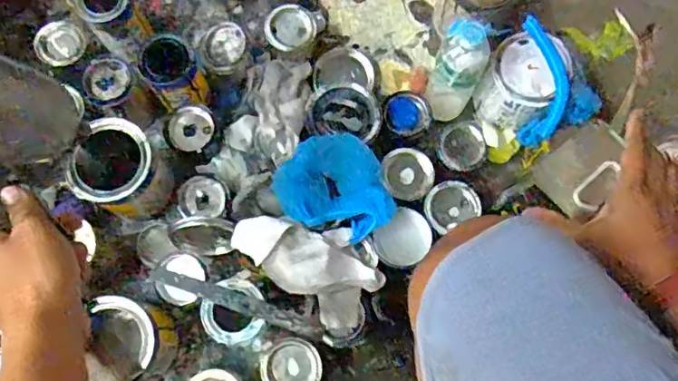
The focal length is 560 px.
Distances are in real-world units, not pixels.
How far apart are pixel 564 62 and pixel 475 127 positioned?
0.139 metres

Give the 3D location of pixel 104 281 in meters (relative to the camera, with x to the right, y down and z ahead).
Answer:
(-0.309, 0.120, 0.742)

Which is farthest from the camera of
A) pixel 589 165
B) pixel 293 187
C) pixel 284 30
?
pixel 284 30

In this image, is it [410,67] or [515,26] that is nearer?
[515,26]

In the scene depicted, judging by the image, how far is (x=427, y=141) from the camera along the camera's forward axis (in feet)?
2.527

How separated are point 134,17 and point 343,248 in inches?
16.30

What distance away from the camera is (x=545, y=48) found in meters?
0.722

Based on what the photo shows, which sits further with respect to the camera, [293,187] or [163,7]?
[163,7]

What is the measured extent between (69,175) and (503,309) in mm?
555

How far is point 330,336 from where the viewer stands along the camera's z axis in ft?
2.311

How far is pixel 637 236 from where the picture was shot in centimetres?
50.6

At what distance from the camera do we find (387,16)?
0.890 meters

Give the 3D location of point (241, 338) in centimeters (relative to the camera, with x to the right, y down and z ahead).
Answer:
(-11.2, 17.1, 64.9)

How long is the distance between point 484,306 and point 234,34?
0.582 meters

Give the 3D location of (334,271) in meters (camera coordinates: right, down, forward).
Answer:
(-0.005, 0.101, 0.703)

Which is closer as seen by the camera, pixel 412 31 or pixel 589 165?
pixel 589 165

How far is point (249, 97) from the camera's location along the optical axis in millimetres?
792

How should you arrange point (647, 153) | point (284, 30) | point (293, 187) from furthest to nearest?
point (284, 30), point (293, 187), point (647, 153)

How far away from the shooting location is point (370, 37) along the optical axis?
0.888m

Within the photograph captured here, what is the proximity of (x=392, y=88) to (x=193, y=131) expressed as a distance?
11.92 inches

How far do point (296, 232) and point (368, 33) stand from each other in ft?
1.212

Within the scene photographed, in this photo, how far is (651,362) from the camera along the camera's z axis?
35.2cm

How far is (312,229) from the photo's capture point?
697 millimetres
